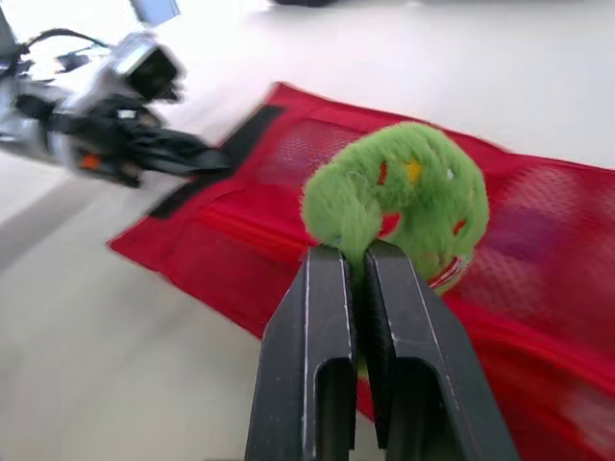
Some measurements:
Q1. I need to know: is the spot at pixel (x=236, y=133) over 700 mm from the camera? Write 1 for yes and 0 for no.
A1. 0

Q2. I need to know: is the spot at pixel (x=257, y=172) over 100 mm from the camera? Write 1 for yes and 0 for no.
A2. 1

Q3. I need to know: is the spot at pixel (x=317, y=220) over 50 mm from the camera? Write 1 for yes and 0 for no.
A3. 1

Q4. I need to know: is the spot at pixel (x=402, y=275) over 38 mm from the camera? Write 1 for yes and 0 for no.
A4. 1

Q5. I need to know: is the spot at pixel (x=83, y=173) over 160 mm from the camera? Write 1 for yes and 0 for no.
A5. 1

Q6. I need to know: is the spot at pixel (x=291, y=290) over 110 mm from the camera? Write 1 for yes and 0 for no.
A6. 0

